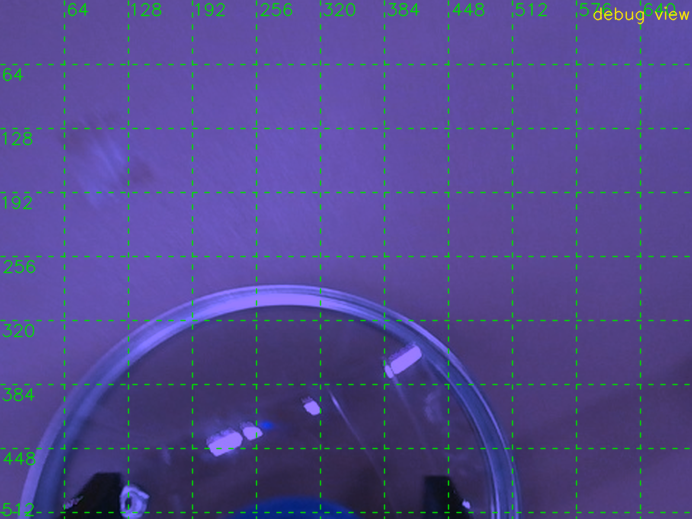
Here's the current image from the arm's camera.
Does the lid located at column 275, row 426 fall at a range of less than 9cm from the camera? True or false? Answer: False.
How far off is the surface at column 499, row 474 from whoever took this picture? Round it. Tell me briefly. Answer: The surface at column 499, row 474 sits about 21cm away.
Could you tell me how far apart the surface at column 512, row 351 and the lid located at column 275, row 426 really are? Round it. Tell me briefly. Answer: It comes to 9cm.
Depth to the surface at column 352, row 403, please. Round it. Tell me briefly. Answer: 20cm or so.
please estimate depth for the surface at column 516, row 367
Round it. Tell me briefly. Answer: Approximately 21cm.
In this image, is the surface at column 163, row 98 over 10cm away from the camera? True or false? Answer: True.
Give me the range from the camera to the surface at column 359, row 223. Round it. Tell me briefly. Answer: Roughly 21cm from the viewpoint.
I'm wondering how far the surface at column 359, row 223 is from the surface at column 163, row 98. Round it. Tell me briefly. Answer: Close to 8cm.
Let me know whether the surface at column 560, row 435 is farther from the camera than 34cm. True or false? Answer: False.
